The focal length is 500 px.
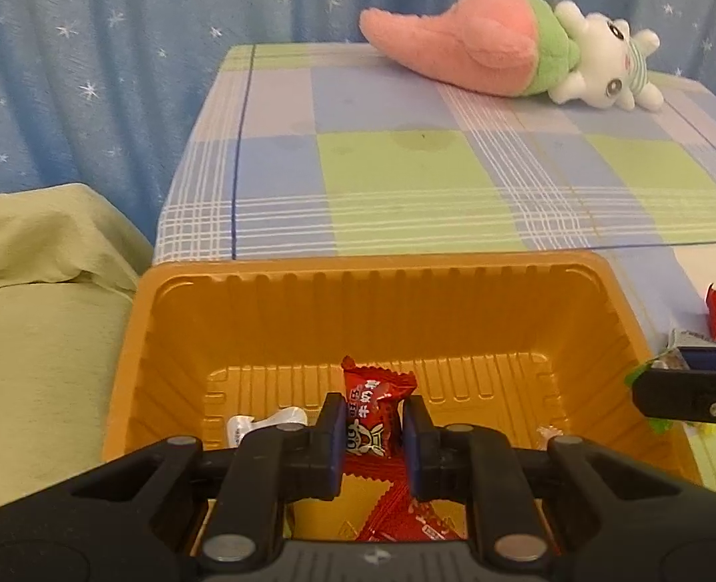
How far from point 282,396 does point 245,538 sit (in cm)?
22.3

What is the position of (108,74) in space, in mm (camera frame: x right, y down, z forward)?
(-405, -345, 675)

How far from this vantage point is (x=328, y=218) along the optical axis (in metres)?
0.387

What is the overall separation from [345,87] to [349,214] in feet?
0.762

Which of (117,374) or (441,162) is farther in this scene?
(441,162)

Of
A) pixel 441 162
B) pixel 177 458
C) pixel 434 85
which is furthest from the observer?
pixel 434 85

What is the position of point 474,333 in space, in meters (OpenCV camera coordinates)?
(0.070, 0.025, 0.294)

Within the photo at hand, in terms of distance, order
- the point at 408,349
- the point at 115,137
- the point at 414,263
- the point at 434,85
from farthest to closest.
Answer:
the point at 115,137
the point at 434,85
the point at 408,349
the point at 414,263

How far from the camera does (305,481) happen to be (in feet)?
0.320

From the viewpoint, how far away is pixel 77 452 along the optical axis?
1.943 ft

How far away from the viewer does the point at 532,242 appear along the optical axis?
1.247ft

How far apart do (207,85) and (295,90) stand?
10.83 inches

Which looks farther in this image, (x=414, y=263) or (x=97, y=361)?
(x=97, y=361)

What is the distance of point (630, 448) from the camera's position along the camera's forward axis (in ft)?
0.735

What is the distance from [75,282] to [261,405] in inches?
26.39

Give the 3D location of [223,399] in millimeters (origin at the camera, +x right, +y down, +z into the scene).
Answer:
(-79, 64, 280)

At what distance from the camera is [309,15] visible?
0.657 metres

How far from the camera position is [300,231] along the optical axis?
0.376 meters

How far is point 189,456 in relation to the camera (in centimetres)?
9.0

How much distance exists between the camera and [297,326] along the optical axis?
0.281m

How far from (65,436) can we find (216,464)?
663mm

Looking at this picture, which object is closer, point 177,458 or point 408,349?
point 177,458

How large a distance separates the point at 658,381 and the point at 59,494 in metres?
0.184
